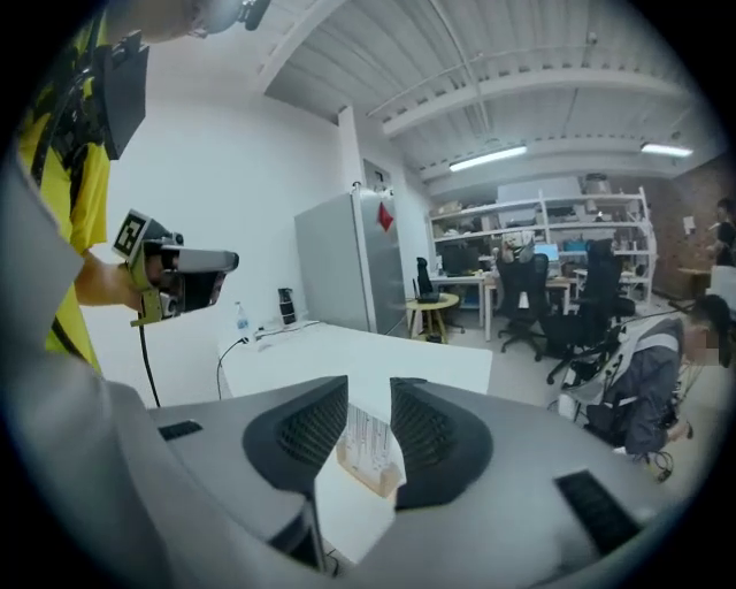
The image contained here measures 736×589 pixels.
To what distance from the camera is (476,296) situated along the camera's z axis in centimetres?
309.9

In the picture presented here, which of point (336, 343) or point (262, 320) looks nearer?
point (336, 343)

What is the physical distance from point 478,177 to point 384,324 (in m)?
3.65

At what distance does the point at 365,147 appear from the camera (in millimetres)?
1508

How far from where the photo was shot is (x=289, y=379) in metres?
0.50

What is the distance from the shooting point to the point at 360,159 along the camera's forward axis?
1455mm

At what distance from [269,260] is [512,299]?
2241mm

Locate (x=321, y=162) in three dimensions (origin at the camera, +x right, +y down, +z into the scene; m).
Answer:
(-0.451, -1.207, 1.385)

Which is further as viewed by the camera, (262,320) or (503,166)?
(503,166)

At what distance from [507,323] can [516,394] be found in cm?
151.7

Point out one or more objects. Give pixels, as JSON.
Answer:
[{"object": "holder", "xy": [372, 457]}]

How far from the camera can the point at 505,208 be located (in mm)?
2390

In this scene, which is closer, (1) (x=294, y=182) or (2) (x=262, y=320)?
(2) (x=262, y=320)

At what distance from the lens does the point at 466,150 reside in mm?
2316

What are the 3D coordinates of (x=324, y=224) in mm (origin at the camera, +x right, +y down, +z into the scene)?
(-267, -398, 988)

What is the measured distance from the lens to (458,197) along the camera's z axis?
3591 mm

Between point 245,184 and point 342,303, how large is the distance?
1048mm

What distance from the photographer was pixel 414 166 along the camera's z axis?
2945 mm
